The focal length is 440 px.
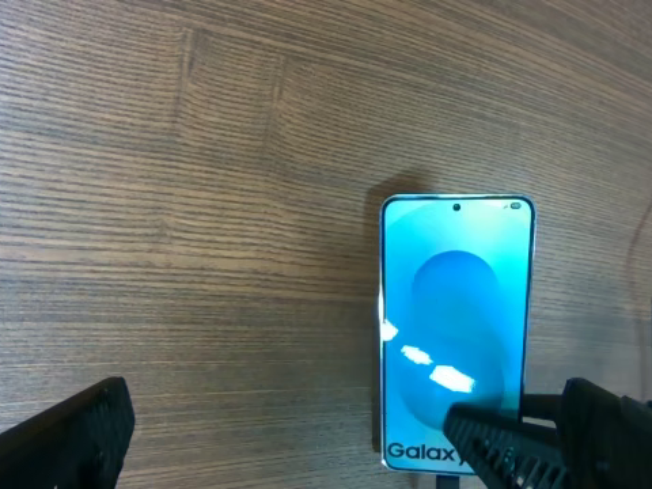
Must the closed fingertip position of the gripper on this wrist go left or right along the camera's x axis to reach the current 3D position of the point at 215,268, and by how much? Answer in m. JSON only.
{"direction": "left", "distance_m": 0.051}

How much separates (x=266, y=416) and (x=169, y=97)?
14.6 cm

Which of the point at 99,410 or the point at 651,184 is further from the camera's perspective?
the point at 651,184

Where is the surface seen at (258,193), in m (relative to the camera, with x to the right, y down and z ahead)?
(-0.028, -0.022, 0.190)

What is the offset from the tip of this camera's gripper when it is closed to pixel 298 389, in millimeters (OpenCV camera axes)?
(-17, 35, 117)

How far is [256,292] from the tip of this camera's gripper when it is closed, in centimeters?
10.8

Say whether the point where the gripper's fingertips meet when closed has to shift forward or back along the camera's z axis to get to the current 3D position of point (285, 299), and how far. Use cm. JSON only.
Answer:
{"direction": "forward", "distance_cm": 10.7}

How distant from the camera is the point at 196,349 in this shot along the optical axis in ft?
0.63

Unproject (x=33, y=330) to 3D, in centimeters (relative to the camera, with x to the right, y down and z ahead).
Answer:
(-10.8, 3.2, 16.8)

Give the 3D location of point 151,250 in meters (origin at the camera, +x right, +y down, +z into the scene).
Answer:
(-0.069, 0.002, 0.178)

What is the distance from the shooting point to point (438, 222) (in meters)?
0.19

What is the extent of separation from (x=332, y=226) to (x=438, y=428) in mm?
114

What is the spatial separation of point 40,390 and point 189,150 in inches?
4.26

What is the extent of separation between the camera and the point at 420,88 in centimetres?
20.9

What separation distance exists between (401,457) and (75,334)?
163 mm

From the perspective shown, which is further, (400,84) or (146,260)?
(400,84)

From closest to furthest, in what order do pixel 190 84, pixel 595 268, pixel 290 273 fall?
pixel 190 84, pixel 290 273, pixel 595 268

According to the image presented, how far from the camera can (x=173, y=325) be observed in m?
0.19

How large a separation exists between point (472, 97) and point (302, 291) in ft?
0.42

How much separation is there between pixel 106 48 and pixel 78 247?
2.89 inches

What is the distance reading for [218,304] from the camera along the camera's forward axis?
191 mm

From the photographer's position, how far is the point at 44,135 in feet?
0.52

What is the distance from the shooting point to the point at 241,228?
0.621 ft

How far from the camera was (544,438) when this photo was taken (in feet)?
0.61

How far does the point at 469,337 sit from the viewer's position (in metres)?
0.20

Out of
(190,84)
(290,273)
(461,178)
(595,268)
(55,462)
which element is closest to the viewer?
(55,462)

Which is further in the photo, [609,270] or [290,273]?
[609,270]
